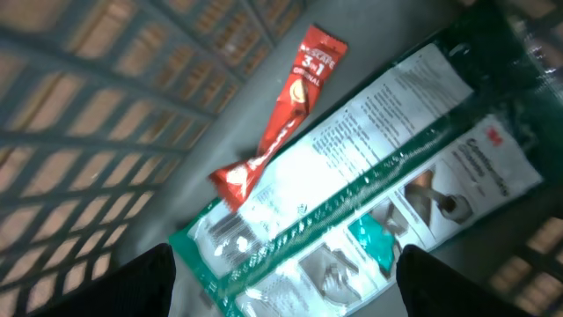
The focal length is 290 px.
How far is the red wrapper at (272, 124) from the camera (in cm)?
22.0
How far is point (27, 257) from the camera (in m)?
0.160
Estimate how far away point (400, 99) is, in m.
0.208
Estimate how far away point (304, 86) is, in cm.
21.8
